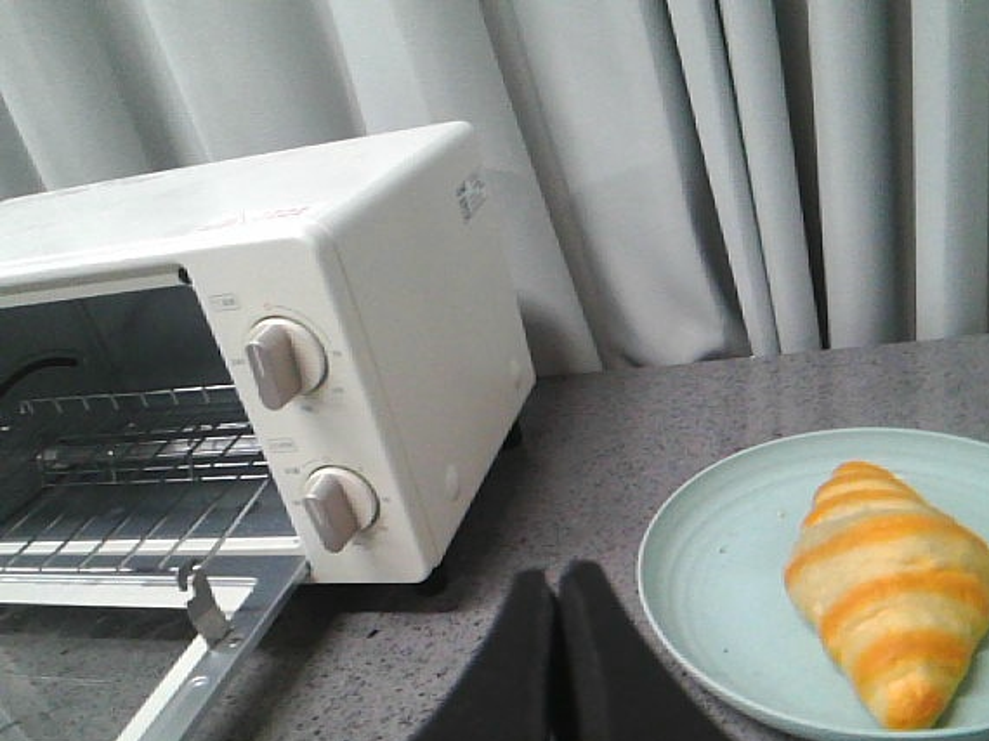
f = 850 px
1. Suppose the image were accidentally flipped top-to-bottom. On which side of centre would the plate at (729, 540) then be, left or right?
right
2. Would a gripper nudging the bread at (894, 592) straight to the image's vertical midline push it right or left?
left
